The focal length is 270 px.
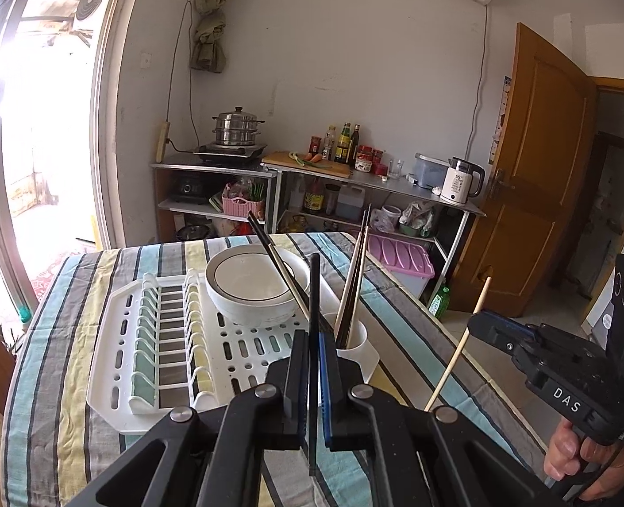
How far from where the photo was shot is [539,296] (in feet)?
6.567

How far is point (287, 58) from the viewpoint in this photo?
1.393 m

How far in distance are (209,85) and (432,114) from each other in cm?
145.4

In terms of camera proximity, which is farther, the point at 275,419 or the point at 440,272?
the point at 440,272

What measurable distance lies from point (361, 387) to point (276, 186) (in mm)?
1329

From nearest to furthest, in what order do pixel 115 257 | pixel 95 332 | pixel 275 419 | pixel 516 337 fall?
pixel 275 419 → pixel 516 337 → pixel 95 332 → pixel 115 257

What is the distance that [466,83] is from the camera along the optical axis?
1297mm

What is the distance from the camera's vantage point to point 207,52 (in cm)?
129.1

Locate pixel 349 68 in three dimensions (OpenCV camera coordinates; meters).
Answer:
(0.228, -1.144, 1.390)

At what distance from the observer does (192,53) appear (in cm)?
122.6

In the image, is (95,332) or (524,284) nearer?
(95,332)

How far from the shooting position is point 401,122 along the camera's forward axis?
1499 millimetres

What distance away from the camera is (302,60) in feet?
4.571

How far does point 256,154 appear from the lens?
1.438 meters

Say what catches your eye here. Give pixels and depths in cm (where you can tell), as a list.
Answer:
- striped tablecloth [53, 354]
- white dish rack [119, 368]: 26.8 cm
- black chopstick [314, 293]
- dark chopstick [274, 266]
- white utensil cup [356, 341]: 33.0 cm

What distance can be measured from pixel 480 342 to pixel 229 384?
5.530 ft

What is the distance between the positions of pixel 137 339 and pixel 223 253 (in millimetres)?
191

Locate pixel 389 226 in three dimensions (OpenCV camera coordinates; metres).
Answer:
(0.464, -0.165, 1.592)
